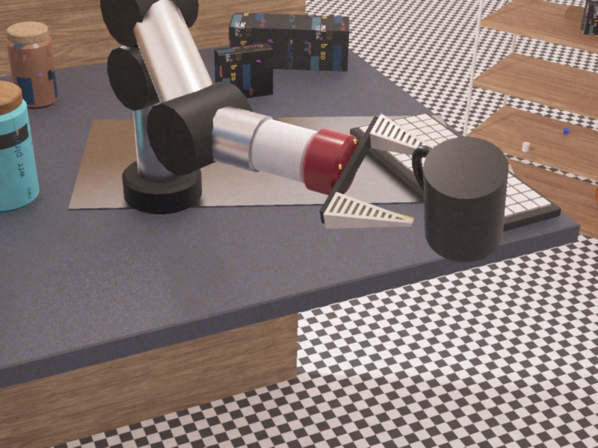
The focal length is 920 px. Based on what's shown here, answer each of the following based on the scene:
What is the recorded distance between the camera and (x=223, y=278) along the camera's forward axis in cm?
101.7

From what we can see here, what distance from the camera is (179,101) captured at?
35.33 inches

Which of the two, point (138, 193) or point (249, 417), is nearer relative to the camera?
point (138, 193)

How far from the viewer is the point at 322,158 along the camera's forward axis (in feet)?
2.791

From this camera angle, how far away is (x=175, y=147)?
0.905 m

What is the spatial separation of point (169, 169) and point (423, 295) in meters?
1.741

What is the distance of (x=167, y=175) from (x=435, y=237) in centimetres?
40.5

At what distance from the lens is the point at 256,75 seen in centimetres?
141.2

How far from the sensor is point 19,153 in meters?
1.095

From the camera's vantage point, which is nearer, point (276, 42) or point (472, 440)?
point (276, 42)

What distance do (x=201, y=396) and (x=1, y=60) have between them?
0.950 meters

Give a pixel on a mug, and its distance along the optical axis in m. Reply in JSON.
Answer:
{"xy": [463, 196], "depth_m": 0.777}

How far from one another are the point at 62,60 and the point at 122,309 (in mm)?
805

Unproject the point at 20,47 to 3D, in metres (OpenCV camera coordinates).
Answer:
(-0.400, -0.254, 1.323)

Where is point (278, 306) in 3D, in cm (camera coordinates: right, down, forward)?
(-2.2, 8.9, 99.2)

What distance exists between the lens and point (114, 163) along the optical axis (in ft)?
4.043

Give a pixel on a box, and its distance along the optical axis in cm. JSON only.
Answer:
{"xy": [246, 69], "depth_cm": 140.0}

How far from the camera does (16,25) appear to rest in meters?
1.346

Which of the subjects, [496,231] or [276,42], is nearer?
[496,231]

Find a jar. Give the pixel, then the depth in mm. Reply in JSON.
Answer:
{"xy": [32, 63], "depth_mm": 1336}
